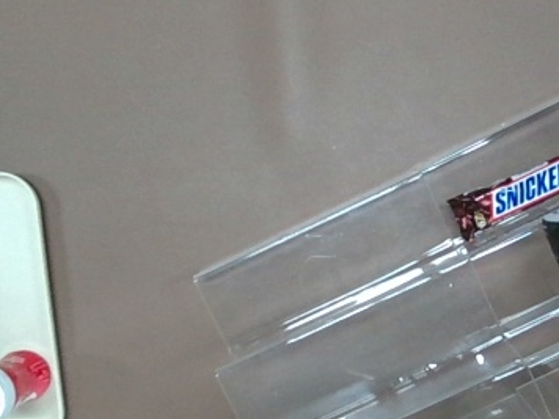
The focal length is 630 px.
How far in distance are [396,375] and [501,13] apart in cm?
33.7

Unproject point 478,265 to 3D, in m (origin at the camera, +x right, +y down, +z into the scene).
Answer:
(0.180, 0.051, 0.549)

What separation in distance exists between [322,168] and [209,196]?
10.6 cm

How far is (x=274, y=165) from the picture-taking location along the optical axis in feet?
1.887

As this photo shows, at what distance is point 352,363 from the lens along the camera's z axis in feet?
1.836

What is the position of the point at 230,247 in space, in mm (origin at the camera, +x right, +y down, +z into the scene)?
(-44, 35, 580)

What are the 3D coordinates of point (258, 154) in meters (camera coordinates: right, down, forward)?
(-0.018, -0.049, 0.577)

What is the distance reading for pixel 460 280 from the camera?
1.788 ft

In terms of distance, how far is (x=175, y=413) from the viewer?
593 millimetres

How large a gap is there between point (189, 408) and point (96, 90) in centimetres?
30.1

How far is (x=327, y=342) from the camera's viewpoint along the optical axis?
0.562m

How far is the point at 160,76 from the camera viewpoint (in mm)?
590

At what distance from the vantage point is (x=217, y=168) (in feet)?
1.912

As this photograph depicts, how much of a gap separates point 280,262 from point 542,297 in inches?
9.57

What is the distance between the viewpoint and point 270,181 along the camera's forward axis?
0.575m

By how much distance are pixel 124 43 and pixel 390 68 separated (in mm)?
235

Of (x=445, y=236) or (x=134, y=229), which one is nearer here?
(x=445, y=236)

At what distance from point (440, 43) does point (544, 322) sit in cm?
26.9

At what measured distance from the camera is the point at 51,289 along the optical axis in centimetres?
60.8

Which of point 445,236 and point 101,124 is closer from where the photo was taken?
point 445,236
